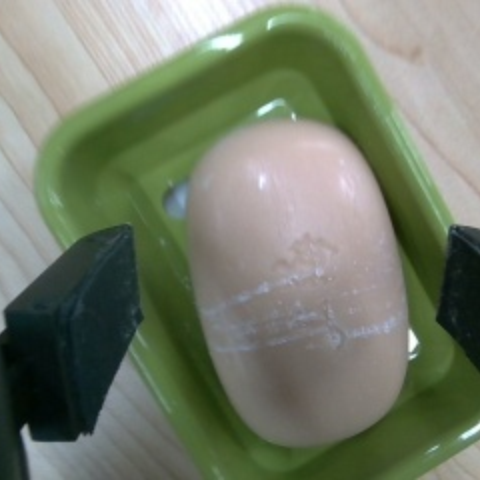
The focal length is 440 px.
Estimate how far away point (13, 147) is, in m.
0.14
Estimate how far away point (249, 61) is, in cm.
11.8
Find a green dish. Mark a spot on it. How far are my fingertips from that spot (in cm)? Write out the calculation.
Where the fingertips would meet: at (299, 265), depth ≈ 11.2 cm
Green dish: at (283, 67), depth ≈ 12.8 cm
Ahead = object depth − fingertip depth = 12.8 − 11.2 = 1.6 cm
Right of the fingertips ≈ -0.4 cm
Down from the fingertips ≈ -5.7 cm
Straight-line distance = √(ahead² + right² + down²) = √(1.6² + (-0.4)² + (-5.7)²) = 5.9 cm
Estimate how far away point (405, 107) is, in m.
0.15
